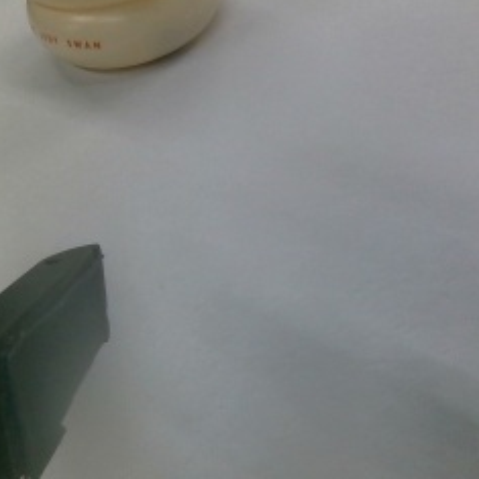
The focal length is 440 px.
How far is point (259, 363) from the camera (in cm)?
13.1
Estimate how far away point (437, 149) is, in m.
0.169
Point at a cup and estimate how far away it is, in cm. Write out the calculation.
Location: (123, 29)
Opposite edges: (33, 29), (202, 29)
Span in the image = 202 - 33 = 169 px
Physical span: about 8.2 cm
Depth = focal length * physical span / span in the image = 440 * 8.2 / 169 = 21.3 cm
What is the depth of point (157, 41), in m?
0.211
